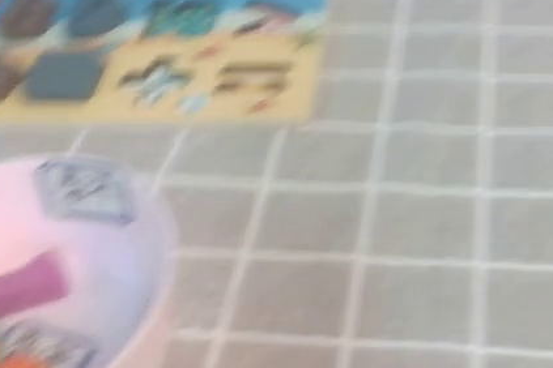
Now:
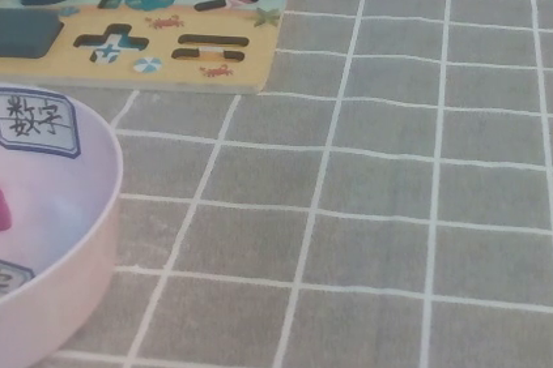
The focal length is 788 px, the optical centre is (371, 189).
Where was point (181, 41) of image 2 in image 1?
[225, 70]
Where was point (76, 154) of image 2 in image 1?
[127, 222]
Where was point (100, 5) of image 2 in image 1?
[143, 34]
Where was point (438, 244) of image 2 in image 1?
[485, 290]
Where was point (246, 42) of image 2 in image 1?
[289, 67]
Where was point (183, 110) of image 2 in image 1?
[228, 149]
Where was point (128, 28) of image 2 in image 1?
[172, 58]
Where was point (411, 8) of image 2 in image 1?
[451, 13]
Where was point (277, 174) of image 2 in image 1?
[323, 217]
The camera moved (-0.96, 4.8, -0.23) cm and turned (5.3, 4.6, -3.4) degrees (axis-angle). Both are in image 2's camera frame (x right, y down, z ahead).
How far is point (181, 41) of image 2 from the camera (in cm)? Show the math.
In image 1: (225, 70)
Lens distortion: small
Corrected for the turn = (225, 70) rotated by (-5.3, -4.6, 3.4) degrees = (166, 132)
Shift in y = 132 - 41 = 91 px
Pixels from centre = 132 - 189 = -57 px
Depth = (focal length * move down - pixels from centre * move ahead) / shift = (788 * 4.8 - (-57) * (-0.23)) / 91 = (3782.4 - 13.11) / 91 = 3769.29 / 91 = 41.4 cm
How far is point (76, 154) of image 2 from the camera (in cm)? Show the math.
In image 1: (127, 222)
Lens distortion: small
Corrected for the turn = (127, 222) rotated by (-5.3, -4.6, 3.4) degrees = (50, 280)
Shift in y = 280 - 154 = 126 px
Pixels from centre = 280 - 189 = 91 px
Depth = (focal length * move down - pixels from centre * move ahead) / shift = (788 * 4.8 - 91 * (-0.23)) / 126 = (3782.4 - (-20.93)) / 126 = 3803.33 / 126 = 30.2 cm
